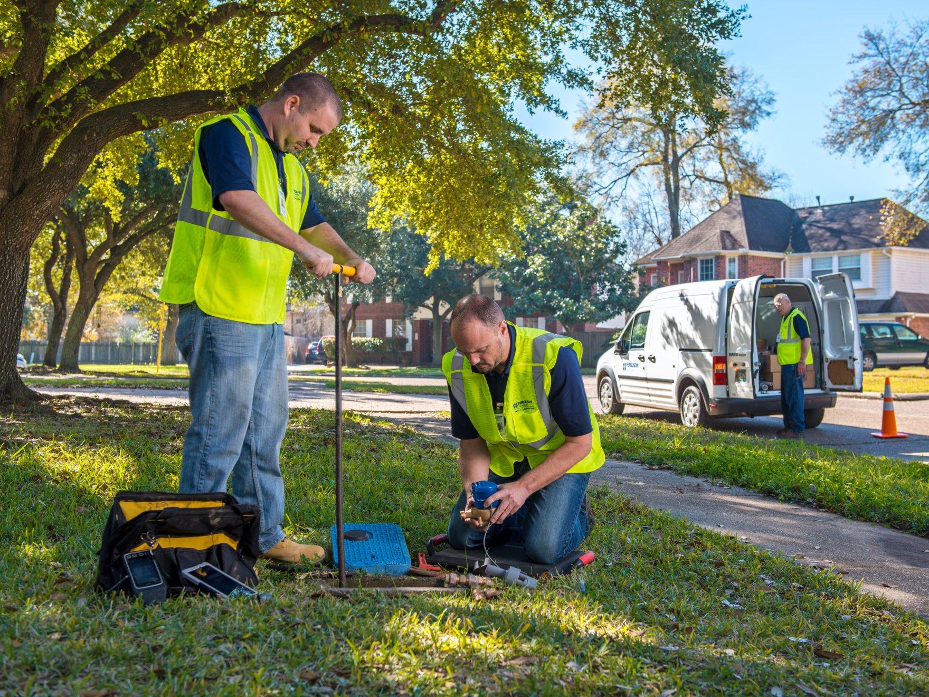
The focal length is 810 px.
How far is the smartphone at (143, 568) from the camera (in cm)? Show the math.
Opposite edges: (137, 551), (149, 587)
Real span across the line of sight ≈ 15.8 cm
Span in the image = √((149 − 137)² + (587 − 551)²) = 38 px
Depth = focal length × real span / span in the image = 810 × 15.8 / 38 = 336.8 cm
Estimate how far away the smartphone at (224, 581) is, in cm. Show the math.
Opposite edges: (182, 570), (257, 594)
Real span across the line of sight ≈ 33.9 cm
Span in the image = √((257 − 182)² + (594 − 570)²) = 79 px
Depth = focal length × real span / span in the image = 810 × 33.9 / 79 = 347.6 cm
